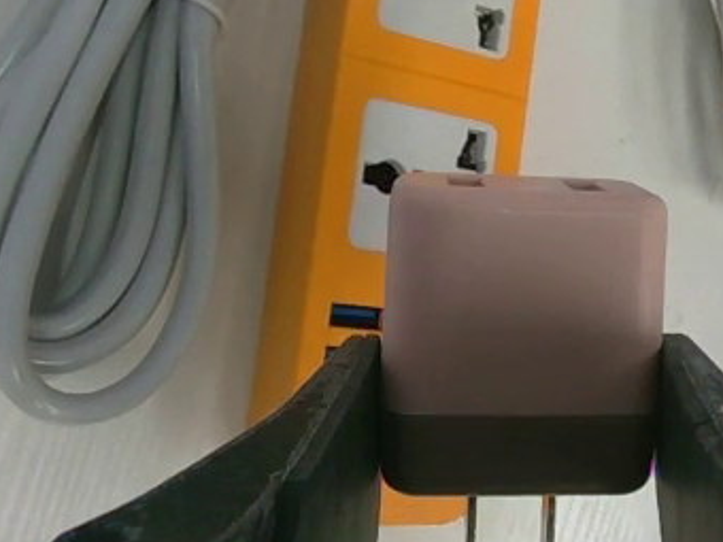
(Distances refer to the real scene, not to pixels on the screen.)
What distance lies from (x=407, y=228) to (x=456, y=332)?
0.052 feet

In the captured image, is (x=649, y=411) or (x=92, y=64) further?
(x=92, y=64)

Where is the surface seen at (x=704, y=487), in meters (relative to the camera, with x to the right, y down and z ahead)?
(0.037, 0.023, 0.094)

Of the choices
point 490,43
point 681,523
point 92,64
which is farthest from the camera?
point 490,43

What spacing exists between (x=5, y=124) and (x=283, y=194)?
62 millimetres

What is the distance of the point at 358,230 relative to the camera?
0.667 feet

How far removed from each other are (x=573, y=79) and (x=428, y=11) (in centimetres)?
6.8

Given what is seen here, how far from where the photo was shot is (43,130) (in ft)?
0.62

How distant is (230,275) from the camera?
22.6 cm

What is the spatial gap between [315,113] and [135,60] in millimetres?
38

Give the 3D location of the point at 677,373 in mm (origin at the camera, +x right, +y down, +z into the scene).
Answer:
(43, 14, 119)

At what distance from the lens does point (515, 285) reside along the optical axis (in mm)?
126

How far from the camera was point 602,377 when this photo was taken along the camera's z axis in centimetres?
12.7

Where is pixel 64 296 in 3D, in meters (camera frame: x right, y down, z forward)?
(-0.058, 0.005, 0.199)

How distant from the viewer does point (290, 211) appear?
218 millimetres

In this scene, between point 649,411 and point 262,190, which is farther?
point 262,190

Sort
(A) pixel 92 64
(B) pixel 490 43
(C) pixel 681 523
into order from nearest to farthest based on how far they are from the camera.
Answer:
1. (C) pixel 681 523
2. (A) pixel 92 64
3. (B) pixel 490 43

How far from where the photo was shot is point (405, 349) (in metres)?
0.13

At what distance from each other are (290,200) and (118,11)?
5.4 cm

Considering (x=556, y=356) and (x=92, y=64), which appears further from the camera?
(x=92, y=64)

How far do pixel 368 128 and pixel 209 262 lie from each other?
4.4 cm

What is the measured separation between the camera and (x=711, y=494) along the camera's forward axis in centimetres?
9.1

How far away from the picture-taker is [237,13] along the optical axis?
224mm
